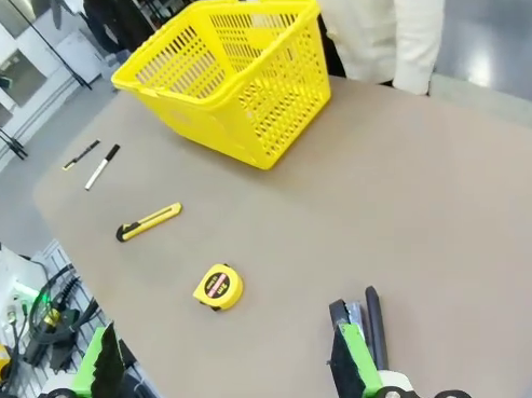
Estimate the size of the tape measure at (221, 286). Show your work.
Physical span: about 5.9 cm
Edges: (207, 305), (234, 271)
Span in the image = sqrt((234 - 207)^2 + (305 - 271)^2) = 43 px
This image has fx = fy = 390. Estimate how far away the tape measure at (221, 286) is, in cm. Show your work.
Distance from the camera = focal length * physical span / span in the image = 390 * 5.9 / 43 = 53.5 cm
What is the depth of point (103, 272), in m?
0.69
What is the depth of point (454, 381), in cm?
32.5
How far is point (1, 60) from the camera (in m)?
3.56
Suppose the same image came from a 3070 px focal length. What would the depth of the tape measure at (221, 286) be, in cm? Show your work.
Distance from the camera = focal length * physical span / span in the image = 3070 * 5.9 / 43 = 421.2 cm
